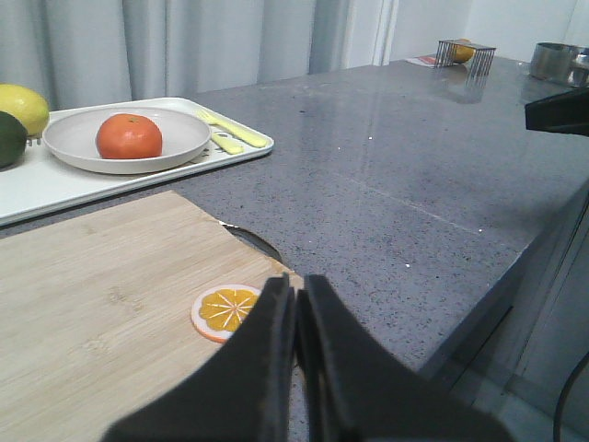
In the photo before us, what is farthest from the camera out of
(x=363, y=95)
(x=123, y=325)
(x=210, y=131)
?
(x=363, y=95)

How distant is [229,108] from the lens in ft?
2.62

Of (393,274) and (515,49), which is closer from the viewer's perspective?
(393,274)

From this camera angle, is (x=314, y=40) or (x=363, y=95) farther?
(x=314, y=40)

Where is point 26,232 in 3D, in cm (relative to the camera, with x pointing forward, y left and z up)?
(38.1, 22.5, -2.7)

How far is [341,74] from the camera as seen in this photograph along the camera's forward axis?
44.33 inches

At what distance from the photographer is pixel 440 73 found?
1238mm

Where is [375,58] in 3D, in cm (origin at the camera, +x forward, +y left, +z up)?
(126.8, -22.6, 39.8)

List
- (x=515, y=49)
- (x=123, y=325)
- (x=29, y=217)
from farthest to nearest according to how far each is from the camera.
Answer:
(x=515, y=49), (x=29, y=217), (x=123, y=325)

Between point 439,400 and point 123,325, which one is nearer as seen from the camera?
point 439,400

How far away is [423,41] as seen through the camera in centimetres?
142.3

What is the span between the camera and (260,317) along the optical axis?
0.320 feet

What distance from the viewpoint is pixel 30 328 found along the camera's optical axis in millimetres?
289

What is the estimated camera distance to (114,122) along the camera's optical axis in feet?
1.67

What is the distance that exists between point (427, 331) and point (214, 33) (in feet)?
2.43

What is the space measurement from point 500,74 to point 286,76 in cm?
64.9

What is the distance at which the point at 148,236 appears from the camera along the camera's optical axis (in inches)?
15.43

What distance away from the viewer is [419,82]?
3.641ft

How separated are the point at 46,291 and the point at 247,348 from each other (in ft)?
0.96

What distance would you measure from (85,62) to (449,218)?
1.962 ft

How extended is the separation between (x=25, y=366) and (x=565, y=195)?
1.968 feet

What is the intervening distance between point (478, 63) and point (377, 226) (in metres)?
1.03

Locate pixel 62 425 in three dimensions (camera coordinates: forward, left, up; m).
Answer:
(0.233, 0.120, -0.116)
